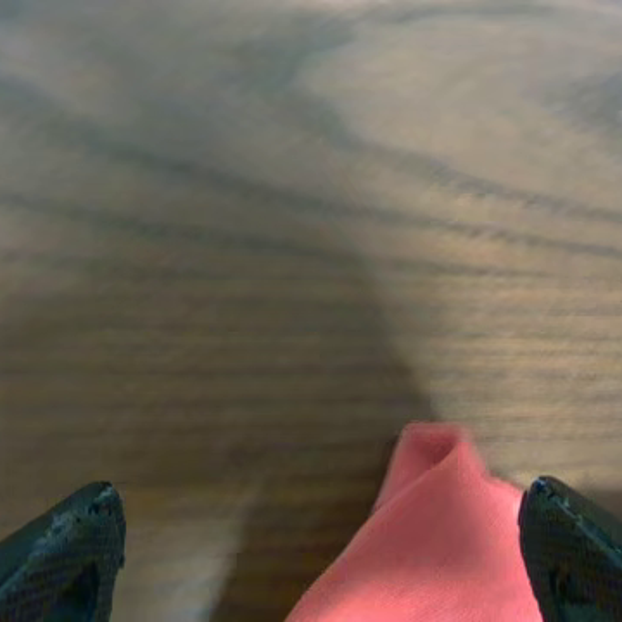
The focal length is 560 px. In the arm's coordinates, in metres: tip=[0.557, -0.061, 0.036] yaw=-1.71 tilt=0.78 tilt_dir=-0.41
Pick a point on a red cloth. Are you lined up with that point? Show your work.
Red cloth: at (429, 564)
Where the gripper would land if it went straight down: (274, 499)
Offset right in the picture ≈ 0.035 m
Offset up in the picture ≈ -0.014 m
Picture right, in the arm's axes = (cos(yaw), sin(yaw)) = (cos(-1.71), sin(-1.71)) = (-0.139, -0.990)
Picture up, in the arm's axes = (-sin(yaw), cos(yaw)) = (0.990, -0.139)
Move = offset right · picture right + offset up · picture up = 0.035 · (-0.139, -0.990) + (-0.014) · (0.990, -0.139) = (-0.019, -0.033) m
Goal = tip + move = (0.557, -0.061) + (-0.019, -0.033) = (0.538, -0.094) m
Distance to move = √((-0.019)² + (-0.033)²) = 0.038 m
Lined up (within 0.02 m)? 0.038 ≥ 0.02, so no
